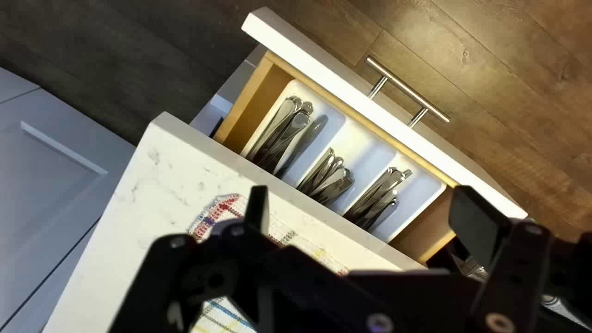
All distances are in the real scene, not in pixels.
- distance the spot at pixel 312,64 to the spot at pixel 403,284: 32.6 centimeters.
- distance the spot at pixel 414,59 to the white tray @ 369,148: 79.3 centimeters.
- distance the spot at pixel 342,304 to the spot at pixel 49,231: 129.6 centimeters.
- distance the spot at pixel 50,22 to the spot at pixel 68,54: 11.4 centimeters.
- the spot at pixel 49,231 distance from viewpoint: 107.8 centimeters.
